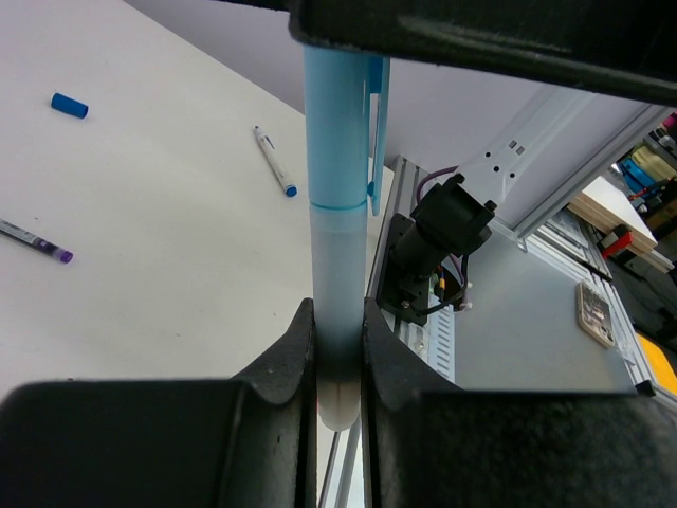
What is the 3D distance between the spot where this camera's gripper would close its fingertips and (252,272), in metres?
0.304

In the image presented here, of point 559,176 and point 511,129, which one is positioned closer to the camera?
point 511,129

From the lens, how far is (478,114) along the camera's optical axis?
2.428 feet

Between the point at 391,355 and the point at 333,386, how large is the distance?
0.035 metres

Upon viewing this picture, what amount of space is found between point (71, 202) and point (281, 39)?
0.486 meters

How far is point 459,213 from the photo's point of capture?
0.469 meters

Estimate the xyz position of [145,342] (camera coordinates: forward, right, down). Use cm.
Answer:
(33.4, -16.1, 7.0)

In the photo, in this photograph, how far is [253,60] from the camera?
0.740 m

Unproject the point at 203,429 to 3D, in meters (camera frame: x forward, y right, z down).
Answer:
(0.033, -0.011, 0.014)

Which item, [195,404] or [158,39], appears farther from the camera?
[158,39]

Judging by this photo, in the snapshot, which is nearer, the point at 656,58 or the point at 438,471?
the point at 438,471

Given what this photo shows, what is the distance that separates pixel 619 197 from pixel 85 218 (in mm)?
1294

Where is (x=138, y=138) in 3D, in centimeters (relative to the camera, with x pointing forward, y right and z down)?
(47.9, -24.1, -13.8)

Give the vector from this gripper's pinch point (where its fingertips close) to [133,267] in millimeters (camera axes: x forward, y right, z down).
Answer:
(222, -188, -9)

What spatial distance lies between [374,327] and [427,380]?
0.035 m

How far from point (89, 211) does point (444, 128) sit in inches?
23.74

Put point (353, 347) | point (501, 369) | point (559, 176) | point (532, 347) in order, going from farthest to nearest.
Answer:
point (559, 176) → point (532, 347) → point (501, 369) → point (353, 347)

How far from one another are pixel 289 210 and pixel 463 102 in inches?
15.92

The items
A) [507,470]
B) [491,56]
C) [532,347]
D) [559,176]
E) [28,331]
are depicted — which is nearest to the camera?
[507,470]

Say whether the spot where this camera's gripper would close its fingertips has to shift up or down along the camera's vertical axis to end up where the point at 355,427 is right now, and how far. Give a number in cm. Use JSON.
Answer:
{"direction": "down", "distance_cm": 13.8}

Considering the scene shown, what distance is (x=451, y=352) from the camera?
51.0cm

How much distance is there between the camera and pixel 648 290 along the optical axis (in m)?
3.578

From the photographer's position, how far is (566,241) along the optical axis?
948 millimetres

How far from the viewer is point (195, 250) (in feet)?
1.371

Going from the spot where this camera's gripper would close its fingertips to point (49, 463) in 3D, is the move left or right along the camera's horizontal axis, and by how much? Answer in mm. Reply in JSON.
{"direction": "left", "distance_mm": 20}

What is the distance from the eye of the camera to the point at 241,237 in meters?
0.463

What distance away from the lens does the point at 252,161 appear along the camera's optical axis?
56.2 centimetres
